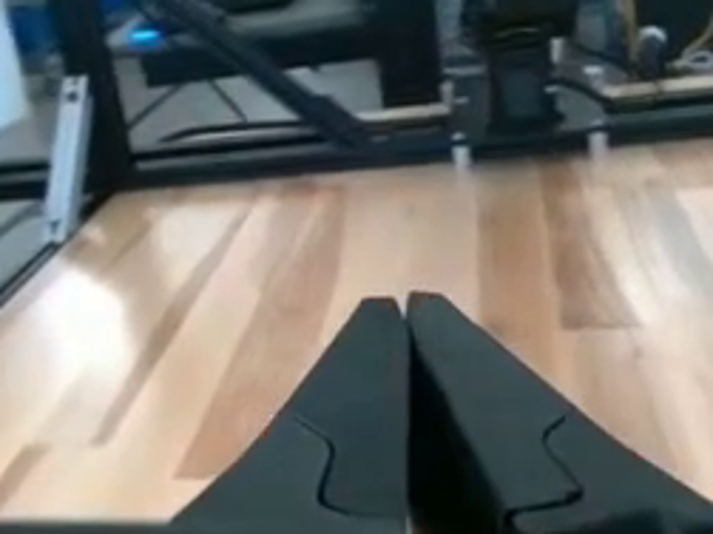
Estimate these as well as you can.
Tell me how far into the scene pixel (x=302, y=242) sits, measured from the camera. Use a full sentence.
In camera coordinates, pixel (x=302, y=242) has a depth of 64.4 cm.
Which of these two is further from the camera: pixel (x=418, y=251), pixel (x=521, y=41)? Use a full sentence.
Of pixel (x=418, y=251) and pixel (x=521, y=41), the more remote from the camera is pixel (x=521, y=41).
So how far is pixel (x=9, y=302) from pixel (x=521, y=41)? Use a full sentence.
The 3D distance between pixel (x=9, y=302) and pixel (x=521, y=41) comes to 42.5 cm.
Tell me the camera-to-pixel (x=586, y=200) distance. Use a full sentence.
The range from the camera to pixel (x=586, y=200) is 63.9 cm.
